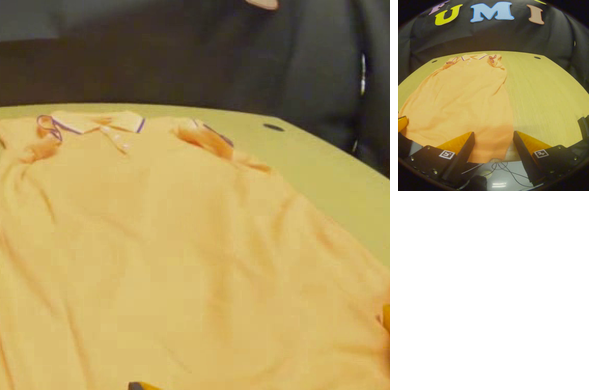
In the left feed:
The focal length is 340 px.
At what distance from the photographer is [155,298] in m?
0.22

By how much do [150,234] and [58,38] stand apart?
2.100ft

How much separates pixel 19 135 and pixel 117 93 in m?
0.39

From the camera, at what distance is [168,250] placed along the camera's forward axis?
27.2 centimetres

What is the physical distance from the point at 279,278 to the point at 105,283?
0.15 m

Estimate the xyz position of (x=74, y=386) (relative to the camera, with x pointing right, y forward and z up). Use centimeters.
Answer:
(-5.5, 14.0, -11.5)

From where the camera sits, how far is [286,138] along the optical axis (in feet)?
2.56

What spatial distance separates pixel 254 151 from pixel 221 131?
12.4cm

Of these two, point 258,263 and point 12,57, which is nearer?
point 258,263

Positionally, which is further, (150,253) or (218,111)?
(218,111)

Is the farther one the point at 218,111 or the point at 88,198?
the point at 218,111

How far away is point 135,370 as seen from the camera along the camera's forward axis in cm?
16.2

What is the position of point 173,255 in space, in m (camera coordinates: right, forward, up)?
(-0.017, 0.268, -0.055)

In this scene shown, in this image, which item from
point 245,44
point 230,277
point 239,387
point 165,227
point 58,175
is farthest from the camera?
point 245,44

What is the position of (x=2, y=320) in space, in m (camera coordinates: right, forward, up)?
(-0.115, 0.165, -0.088)

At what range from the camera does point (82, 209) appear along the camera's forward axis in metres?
0.30

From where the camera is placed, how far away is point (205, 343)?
0.638 feet

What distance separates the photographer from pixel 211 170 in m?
0.44

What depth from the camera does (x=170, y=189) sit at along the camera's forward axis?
0.38 metres

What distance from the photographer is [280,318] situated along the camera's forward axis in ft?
0.76

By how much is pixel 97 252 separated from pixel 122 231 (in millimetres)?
39

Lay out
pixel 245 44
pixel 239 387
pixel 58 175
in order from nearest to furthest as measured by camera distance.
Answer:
pixel 239 387, pixel 58 175, pixel 245 44

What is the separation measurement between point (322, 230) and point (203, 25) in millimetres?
687
